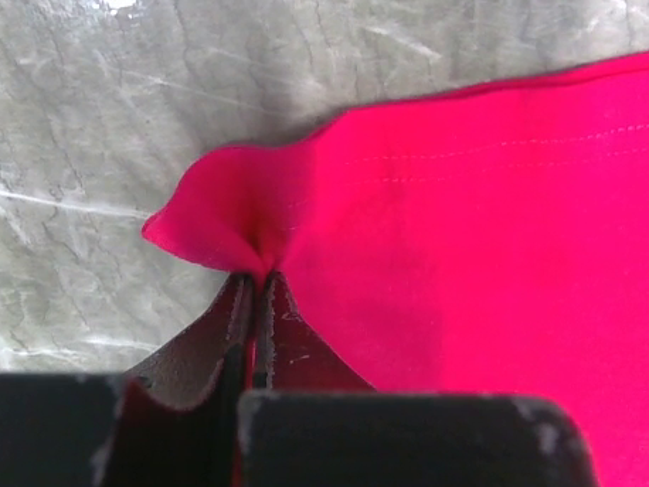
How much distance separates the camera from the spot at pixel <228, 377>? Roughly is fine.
8 cm.
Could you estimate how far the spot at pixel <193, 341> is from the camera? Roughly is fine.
9 cm.
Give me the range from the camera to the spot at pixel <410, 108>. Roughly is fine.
14 cm.
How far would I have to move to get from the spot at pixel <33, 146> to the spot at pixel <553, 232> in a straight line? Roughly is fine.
14 cm.
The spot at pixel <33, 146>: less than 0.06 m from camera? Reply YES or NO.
NO.
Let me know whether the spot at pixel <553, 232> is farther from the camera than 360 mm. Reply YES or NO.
NO.
